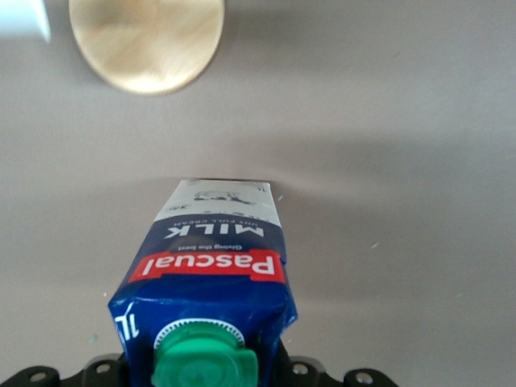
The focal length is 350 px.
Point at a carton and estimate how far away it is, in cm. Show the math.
Pixel: (210, 270)
Edges: (109, 305), (294, 305)
Span in pixels = 294 - 109 = 185 px
Actual span ≈ 6.5 cm
Distance = focal length × actual span / span in pixels = 350 × 6.5 / 185 = 12.3 cm
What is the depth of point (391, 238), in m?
0.33
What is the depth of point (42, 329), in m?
0.38
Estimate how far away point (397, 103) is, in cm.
29.5
